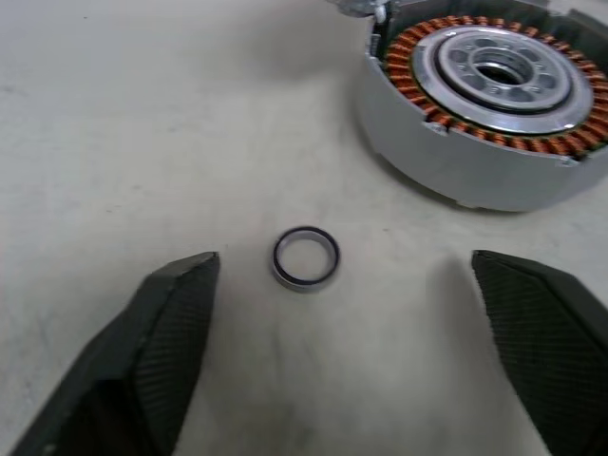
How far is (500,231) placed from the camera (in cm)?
12.1

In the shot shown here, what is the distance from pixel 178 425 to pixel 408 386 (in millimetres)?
55

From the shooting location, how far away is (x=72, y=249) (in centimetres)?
11.1

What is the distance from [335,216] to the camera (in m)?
0.12

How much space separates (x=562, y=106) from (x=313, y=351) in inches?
4.35

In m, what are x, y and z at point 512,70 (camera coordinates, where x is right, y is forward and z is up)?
(0.075, 0.134, 0.058)

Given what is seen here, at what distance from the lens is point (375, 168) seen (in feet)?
0.44

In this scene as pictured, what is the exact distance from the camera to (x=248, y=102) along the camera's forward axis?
0.15 meters

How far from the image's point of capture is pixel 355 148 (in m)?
0.14

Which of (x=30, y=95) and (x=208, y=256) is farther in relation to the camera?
(x=30, y=95)

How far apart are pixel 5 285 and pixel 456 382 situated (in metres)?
0.12

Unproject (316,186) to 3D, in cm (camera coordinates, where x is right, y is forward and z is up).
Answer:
(0.4, 12.6, 1.5)

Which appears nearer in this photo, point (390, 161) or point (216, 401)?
point (216, 401)

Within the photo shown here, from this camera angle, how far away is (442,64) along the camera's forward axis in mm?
125

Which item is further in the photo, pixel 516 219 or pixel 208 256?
pixel 516 219

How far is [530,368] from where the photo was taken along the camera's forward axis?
0.245 ft

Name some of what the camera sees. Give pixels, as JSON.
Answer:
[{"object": "small ring", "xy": [305, 256]}]

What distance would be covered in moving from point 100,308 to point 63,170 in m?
0.06
